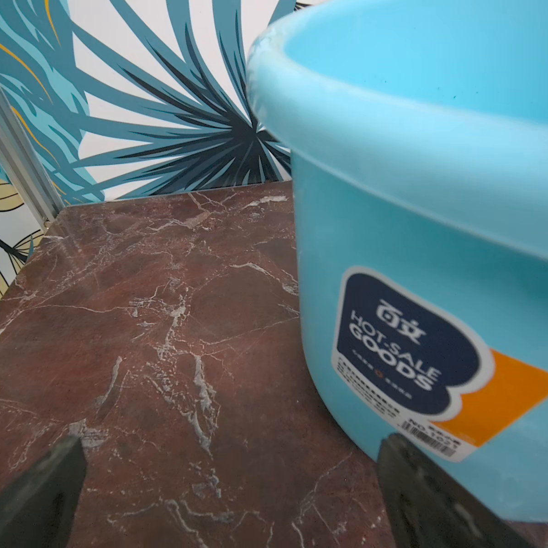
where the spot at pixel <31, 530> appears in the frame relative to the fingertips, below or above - below
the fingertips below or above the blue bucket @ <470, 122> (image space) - below
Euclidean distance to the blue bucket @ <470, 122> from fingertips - 3.8 inches
